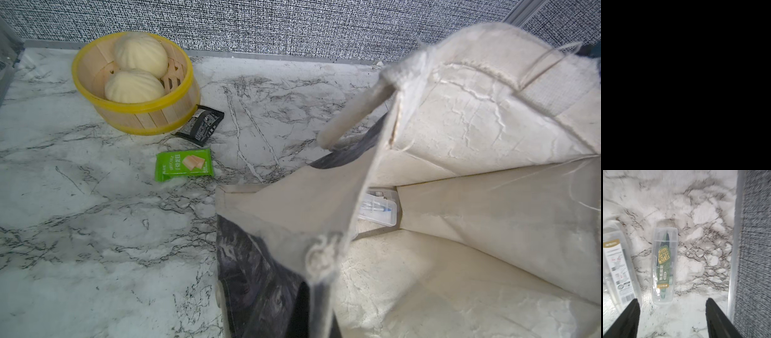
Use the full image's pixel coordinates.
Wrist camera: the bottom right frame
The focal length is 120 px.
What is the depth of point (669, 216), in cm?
20.9
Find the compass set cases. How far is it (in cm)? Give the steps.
Pixel: (665, 265)
Edges: (662, 304), (665, 227)
Span in the image = sqrt((665 - 662)^2 + (304 - 227)^2) = 77 px
Actual span: about 13.6 cm
Depth = focal length * actual span / span in the image = 120 * 13.6 / 77 = 21.2 cm
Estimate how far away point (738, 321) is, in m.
0.305
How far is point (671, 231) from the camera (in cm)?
21.4
